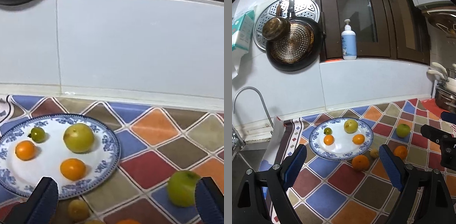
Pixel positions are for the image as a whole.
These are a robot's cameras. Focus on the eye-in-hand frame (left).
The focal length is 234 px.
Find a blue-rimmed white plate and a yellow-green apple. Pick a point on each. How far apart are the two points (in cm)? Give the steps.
Blue-rimmed white plate: at (2, 162), depth ≈ 33.3 cm
Yellow-green apple: at (78, 138), depth ≈ 35.5 cm
Difference across the image ≈ 13.2 cm
Depth difference = 35.5 - 33.3 = 2.2 cm
Total distance = √(difference across the image² + depth difference²) = √(13.2² + 2.2²) = 13.4 cm
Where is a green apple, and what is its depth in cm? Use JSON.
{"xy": [182, 188], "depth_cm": 27.4}
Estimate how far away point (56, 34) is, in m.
0.418
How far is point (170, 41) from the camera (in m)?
0.405
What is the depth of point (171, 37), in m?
0.401
